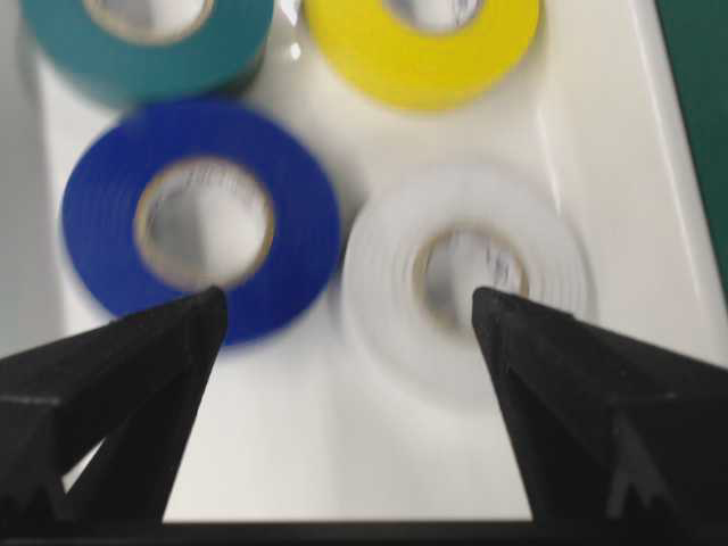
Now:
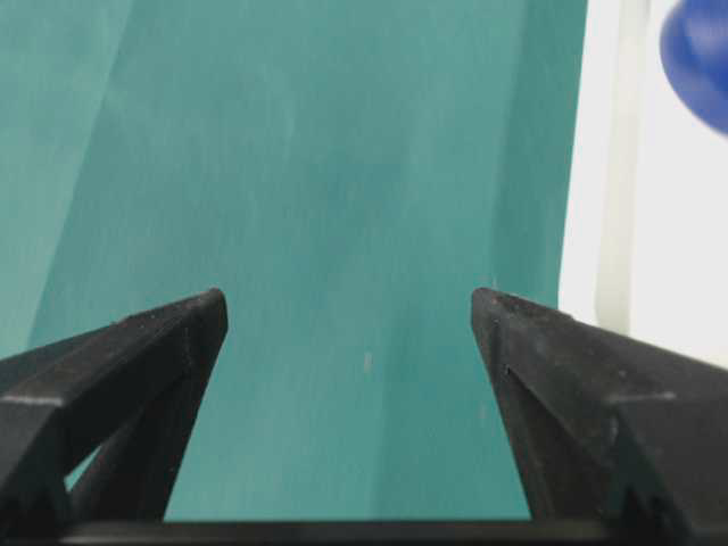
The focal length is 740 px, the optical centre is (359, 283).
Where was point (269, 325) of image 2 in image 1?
out of view
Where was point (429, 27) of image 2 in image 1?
out of view
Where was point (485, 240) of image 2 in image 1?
out of view
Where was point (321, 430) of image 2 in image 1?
out of view
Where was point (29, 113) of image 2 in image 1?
out of view
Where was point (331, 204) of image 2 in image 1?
out of view
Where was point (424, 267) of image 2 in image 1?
out of view
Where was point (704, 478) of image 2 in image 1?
on the gripper
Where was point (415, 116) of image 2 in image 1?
out of view
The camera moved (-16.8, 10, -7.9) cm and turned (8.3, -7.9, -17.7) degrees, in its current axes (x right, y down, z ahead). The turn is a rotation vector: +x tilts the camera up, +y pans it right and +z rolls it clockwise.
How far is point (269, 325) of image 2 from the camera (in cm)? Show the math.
Match in image 1: out of view, so can't triangulate
Estimated depth ≈ 24.8 cm
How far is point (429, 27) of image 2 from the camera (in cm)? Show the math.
Match in image 1: out of view, so can't triangulate
Estimated depth ≈ 28.7 cm
